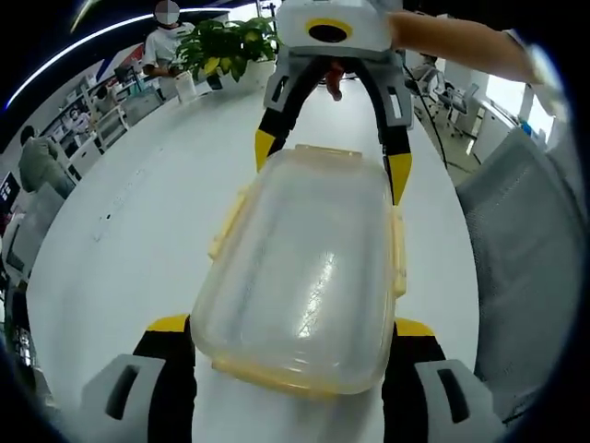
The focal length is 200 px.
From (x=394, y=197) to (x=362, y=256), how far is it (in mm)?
81

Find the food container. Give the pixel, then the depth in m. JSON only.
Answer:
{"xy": [303, 277], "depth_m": 0.094}

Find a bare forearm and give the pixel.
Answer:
(452, 42)

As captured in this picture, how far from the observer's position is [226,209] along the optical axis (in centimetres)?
22.9

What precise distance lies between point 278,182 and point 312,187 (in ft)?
0.08

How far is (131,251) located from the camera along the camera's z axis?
204mm

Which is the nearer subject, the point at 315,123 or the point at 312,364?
the point at 312,364

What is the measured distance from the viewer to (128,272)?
0.607ft

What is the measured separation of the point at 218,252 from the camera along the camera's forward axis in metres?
0.11

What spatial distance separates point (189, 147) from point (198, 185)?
156 millimetres

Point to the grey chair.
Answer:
(526, 249)

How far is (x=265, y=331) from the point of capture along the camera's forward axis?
8.0 cm

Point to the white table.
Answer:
(119, 212)

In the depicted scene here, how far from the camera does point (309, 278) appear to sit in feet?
0.31

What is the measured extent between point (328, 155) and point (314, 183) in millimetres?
37

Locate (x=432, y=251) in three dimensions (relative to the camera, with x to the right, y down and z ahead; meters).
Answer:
(0.158, 0.025, 0.175)

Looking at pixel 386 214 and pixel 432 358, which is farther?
pixel 386 214

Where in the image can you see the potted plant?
(225, 46)

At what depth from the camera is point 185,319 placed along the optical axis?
0.299ft

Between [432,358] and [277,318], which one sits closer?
[432,358]

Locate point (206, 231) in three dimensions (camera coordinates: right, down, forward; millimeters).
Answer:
(-100, 2, 213)

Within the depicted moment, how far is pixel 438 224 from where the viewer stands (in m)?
0.19
